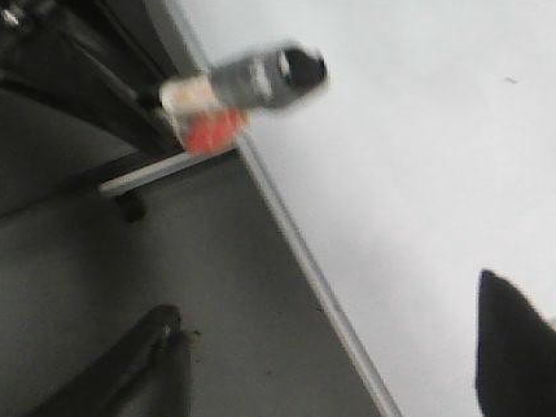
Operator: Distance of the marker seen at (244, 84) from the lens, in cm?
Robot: 19.7
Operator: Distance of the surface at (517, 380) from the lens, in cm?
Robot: 9.2
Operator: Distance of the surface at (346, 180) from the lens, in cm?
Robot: 49.1
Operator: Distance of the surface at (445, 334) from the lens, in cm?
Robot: 43.2
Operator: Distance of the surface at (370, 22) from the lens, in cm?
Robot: 46.1
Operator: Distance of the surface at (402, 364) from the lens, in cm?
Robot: 46.0
